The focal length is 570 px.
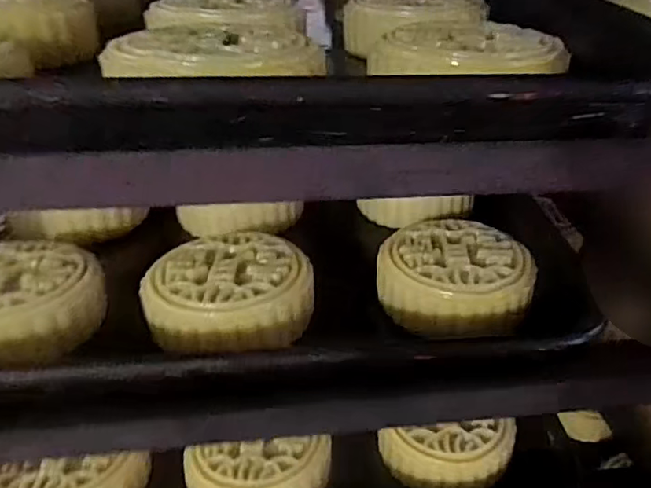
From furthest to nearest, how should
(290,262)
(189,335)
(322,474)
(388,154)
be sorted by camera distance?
1. (322,474)
2. (290,262)
3. (189,335)
4. (388,154)

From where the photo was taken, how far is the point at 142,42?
188 millimetres

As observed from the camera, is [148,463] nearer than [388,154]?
No

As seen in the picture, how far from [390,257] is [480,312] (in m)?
0.049

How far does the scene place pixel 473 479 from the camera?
0.278m

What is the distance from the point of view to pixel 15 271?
25.4 cm

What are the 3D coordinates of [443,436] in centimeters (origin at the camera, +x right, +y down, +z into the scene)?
(6.0, 9.7, 28.7)

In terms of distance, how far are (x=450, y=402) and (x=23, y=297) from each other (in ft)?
0.563

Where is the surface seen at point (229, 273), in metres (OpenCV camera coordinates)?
(-0.040, 0.012, 0.250)

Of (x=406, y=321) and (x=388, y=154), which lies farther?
(x=406, y=321)

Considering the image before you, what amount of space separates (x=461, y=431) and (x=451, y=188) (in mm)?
178

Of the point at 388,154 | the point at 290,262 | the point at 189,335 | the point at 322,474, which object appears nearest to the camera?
the point at 388,154

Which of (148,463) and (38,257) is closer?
(38,257)

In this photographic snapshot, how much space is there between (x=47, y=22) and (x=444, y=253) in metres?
0.198

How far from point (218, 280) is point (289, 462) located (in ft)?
0.328

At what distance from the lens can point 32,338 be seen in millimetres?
234

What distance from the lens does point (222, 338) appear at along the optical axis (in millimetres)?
231

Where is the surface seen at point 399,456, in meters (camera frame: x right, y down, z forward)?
(0.038, 0.108, 0.290)

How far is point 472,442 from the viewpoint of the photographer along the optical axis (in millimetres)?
284

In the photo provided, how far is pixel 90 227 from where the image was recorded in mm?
317

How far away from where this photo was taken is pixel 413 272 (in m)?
0.248

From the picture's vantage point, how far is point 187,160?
0.148m

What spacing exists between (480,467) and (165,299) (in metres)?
0.171
